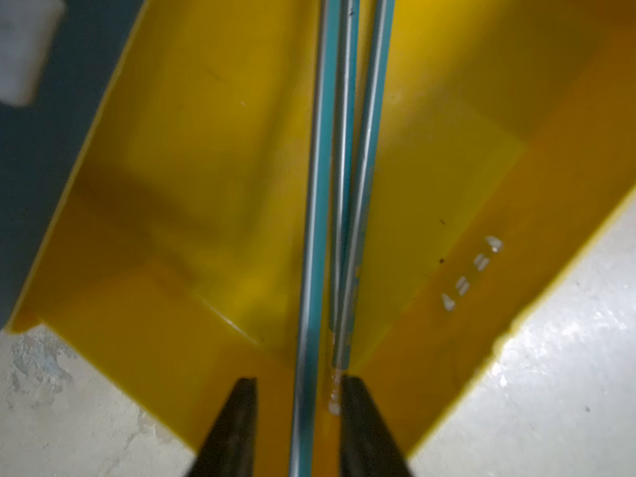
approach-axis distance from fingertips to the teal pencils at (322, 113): 6.0 cm
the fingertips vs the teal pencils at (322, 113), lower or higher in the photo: Lower
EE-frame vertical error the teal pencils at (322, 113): Up: 5.9 cm
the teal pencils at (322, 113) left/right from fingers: Right: 0.6 cm
